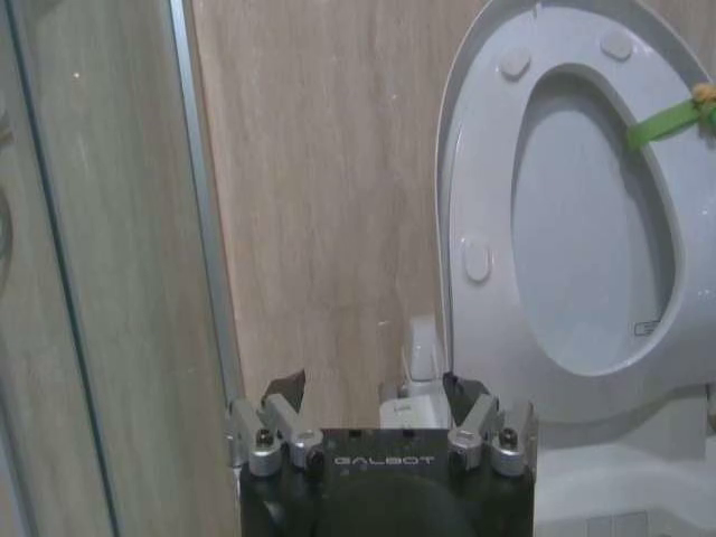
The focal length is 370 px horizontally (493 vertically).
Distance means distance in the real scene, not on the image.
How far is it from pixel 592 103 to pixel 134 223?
2.372 feet

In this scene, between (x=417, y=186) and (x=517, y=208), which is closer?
(x=517, y=208)

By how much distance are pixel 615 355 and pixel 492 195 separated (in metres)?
0.23

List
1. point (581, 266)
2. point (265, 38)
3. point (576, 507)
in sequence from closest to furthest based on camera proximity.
point (576, 507) → point (581, 266) → point (265, 38)

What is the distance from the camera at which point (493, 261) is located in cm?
44.8

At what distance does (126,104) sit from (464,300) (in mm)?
578

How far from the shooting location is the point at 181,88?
72.1 cm

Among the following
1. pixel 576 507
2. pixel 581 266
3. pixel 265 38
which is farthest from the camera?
pixel 265 38

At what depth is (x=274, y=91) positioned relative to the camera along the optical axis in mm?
742

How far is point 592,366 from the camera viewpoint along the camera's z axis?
465 millimetres

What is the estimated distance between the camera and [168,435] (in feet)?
2.35

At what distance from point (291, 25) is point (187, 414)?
0.65m

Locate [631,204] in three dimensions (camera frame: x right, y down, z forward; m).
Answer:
(0.367, -0.071, 0.480)

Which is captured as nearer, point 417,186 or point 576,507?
point 576,507

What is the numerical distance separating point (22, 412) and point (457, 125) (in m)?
0.58

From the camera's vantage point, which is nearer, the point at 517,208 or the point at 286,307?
the point at 517,208

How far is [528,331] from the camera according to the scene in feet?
1.45

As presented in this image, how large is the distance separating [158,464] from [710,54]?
4.230 feet

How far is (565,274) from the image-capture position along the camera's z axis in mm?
497

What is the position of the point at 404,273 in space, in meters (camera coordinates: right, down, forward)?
(0.099, -0.001, 0.796)

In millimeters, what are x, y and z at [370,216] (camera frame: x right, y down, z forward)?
(24, -92, 775)

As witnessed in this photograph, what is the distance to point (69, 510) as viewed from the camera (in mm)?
464

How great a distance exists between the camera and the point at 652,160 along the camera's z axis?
1.499 feet
